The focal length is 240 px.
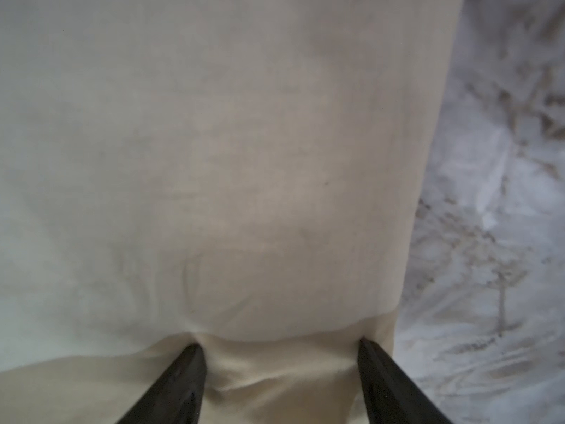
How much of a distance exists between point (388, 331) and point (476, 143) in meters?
0.072

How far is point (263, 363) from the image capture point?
93 millimetres

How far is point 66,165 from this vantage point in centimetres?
6.5

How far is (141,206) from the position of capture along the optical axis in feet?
0.233

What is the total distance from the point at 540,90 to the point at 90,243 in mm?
145

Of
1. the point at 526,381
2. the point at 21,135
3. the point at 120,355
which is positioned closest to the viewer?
the point at 21,135

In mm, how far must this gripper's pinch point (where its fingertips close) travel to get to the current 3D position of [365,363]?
31

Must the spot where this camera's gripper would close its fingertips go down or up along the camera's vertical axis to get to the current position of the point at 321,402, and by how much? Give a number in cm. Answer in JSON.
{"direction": "down", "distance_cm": 2.5}

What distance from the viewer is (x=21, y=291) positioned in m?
0.077

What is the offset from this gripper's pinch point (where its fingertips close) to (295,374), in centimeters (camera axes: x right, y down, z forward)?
(0.4, 1.0, 0.1)

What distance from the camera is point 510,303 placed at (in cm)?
10.0

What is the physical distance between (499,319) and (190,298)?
5.14 inches

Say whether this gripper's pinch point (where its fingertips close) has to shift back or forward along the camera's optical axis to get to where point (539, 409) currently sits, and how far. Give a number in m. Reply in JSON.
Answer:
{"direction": "forward", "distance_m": 0.035}

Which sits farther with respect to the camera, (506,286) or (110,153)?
(506,286)

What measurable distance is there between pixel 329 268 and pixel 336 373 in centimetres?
4.6

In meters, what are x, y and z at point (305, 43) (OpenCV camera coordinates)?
(0.006, -0.040, 0.061)

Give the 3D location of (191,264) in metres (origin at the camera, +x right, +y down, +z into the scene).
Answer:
(-0.030, 0.017, 0.080)

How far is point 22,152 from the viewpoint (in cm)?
6.3

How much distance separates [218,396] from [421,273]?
94 millimetres

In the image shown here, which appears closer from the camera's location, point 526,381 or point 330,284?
point 330,284

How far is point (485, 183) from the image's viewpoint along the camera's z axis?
0.081 m

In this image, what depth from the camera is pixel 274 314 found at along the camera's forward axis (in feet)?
0.290

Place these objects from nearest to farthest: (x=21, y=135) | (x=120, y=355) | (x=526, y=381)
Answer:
(x=21, y=135) → (x=120, y=355) → (x=526, y=381)

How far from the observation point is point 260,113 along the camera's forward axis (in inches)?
2.56

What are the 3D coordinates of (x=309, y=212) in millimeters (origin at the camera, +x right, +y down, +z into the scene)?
(9, 0, 76)

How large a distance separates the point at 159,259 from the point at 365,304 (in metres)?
0.076
